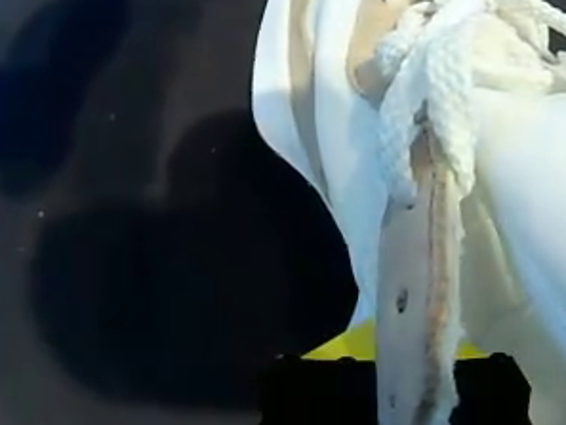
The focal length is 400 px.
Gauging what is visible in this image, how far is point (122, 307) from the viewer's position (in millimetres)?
193

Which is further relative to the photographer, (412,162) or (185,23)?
(185,23)

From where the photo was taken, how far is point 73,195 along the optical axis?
0.192 m

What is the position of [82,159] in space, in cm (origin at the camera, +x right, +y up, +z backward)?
(-10.6, 2.3, -19.1)

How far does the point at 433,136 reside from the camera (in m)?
0.084

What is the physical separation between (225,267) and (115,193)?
0.217ft

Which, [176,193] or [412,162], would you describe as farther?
[176,193]

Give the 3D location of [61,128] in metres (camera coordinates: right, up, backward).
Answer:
(-0.122, 0.039, -0.191)

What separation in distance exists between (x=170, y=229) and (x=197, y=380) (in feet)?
0.250

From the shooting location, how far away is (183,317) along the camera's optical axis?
0.191 meters

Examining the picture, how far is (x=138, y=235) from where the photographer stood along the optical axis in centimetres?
19.0

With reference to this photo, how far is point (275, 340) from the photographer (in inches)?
7.45

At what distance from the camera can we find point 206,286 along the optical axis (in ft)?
0.622

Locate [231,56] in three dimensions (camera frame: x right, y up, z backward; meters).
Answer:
(-0.028, 0.073, -0.184)

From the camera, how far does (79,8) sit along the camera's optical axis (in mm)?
188

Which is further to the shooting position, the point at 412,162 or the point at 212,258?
the point at 212,258

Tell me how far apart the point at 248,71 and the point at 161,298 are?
0.117m

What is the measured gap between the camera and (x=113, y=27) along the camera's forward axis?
0.613ft

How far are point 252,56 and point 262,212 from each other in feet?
0.242

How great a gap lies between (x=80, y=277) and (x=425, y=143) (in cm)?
18.5

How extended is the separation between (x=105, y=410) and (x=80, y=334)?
0.152ft
